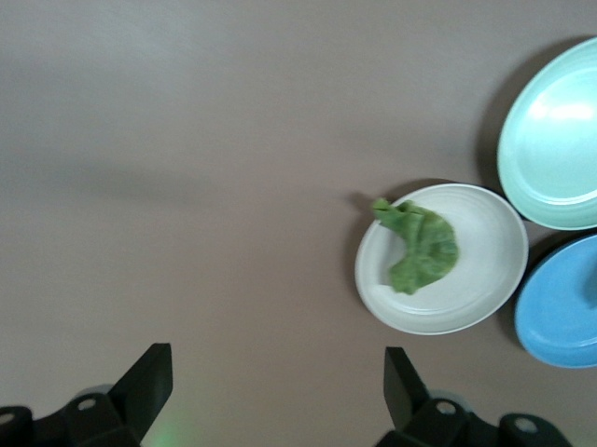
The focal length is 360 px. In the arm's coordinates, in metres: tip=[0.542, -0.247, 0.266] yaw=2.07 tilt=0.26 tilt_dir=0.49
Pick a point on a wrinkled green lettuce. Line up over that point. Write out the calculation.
Wrinkled green lettuce: pixel (430, 258)
Where the gripper would land: (291, 201)
Error right in the image ≈ 0.164 m
Error up in the image ≈ -0.073 m
Image right, in the arm's axes = (cos(yaw), sin(yaw)) = (cos(2.07), sin(2.07)) = (-0.479, 0.878)
Image up, in the arm's axes = (-sin(yaw), cos(yaw)) = (-0.878, -0.479)
Move = error right * image right + error up * image up = 0.164 * (-0.479, 0.878) + (-0.073) * (-0.878, -0.479) = (-0.014, 0.179) m
Goal = tip + move = (0.542, -0.247) + (-0.014, 0.179) = (0.528, -0.068) m
Length of the move = sqrt((-0.014)^2 + 0.179^2) = 0.180 m
Lined up before moving (within 0.02 m)? 0.180 >= 0.02, so no
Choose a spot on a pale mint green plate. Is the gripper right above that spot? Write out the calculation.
Pale mint green plate: pixel (548, 140)
Where the gripper would land: (291, 201)
Error right in the image ≈ 0.276 m
Error up in the image ≈ 0.066 m
Image right, in the arm's axes = (cos(yaw), sin(yaw)) = (cos(2.07), sin(2.07)) = (-0.479, 0.878)
Image up, in the arm's axes = (-sin(yaw), cos(yaw)) = (-0.878, -0.479)
Move = error right * image right + error up * image up = 0.276 * (-0.479, 0.878) + 0.066 * (-0.878, -0.479) = (-0.190, 0.211) m
Goal = tip + move = (0.542, -0.247) + (-0.190, 0.211) = (0.352, -0.036) m
Length of the move = sqrt((-0.190)^2 + 0.211^2) = 0.284 m
Lined up (within 0.02 m)? 0.284 >= 0.02, so no
